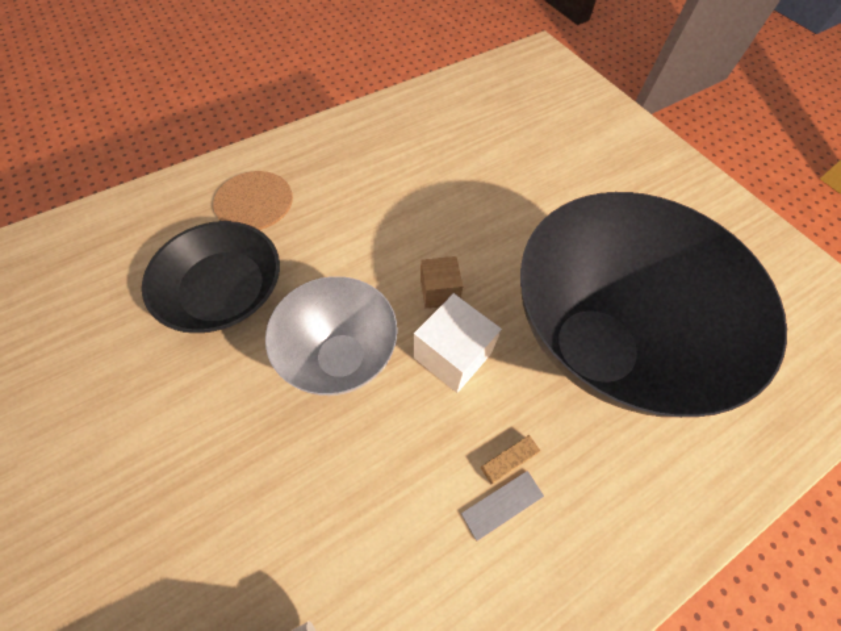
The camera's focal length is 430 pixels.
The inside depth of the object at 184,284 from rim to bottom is 23 millimetres.
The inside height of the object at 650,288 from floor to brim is 108 millimetres.
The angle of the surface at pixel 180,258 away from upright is 43°.
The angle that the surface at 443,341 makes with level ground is 0°.
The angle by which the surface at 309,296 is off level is 68°.
